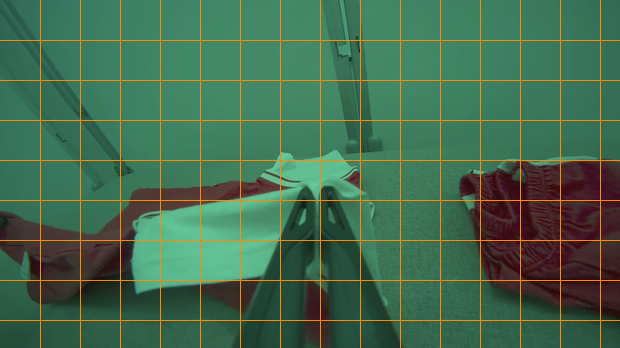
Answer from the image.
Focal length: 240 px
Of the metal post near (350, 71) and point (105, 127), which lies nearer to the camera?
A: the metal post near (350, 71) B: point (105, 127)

A

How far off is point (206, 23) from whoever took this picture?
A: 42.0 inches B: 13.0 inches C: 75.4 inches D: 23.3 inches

D

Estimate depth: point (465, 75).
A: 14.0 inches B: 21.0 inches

B

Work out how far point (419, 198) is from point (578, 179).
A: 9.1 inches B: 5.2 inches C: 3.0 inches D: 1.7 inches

B

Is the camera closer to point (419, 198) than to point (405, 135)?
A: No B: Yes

B

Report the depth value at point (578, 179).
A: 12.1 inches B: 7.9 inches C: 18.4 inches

B

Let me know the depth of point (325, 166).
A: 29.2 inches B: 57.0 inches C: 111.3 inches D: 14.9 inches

D

